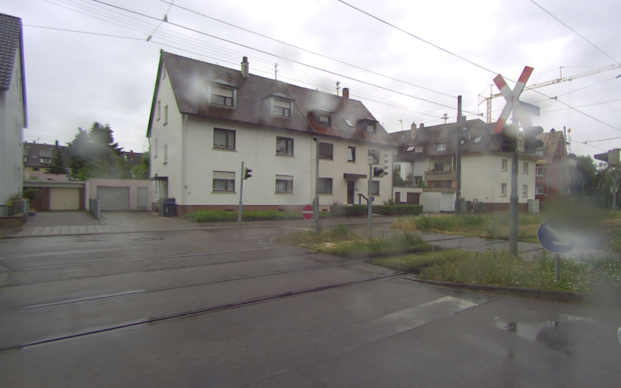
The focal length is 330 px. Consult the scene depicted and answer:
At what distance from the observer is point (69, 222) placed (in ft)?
49.5

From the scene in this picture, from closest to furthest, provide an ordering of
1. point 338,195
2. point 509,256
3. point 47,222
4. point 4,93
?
point 509,256
point 47,222
point 4,93
point 338,195

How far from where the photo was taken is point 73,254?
7.82m

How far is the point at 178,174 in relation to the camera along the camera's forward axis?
21.1 m

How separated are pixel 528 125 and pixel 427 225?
10644 millimetres

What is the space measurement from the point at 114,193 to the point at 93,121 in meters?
45.1

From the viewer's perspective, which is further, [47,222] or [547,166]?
[547,166]

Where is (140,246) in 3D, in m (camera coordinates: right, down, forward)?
(-4.60, 1.38, 9.04)

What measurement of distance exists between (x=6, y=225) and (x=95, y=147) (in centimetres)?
5906

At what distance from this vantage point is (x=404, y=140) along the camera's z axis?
165ft

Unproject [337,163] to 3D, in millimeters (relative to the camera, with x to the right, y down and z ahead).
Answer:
(2302, -2478, 28614)

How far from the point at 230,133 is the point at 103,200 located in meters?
12.2

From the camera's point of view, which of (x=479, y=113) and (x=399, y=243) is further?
(x=399, y=243)

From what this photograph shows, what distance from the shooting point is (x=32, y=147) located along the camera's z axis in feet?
259

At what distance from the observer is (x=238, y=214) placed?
18.0m

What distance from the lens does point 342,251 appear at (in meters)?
8.56

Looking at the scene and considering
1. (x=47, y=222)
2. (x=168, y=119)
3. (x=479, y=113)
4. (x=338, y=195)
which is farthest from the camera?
(x=338, y=195)

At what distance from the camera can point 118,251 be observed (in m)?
8.46

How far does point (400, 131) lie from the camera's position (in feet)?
174

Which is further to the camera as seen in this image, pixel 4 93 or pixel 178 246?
pixel 4 93

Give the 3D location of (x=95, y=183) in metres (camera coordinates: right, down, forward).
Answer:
(-16.83, -0.82, 26.13)

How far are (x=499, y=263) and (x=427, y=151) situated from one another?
3876cm

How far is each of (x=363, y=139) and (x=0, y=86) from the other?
24338mm
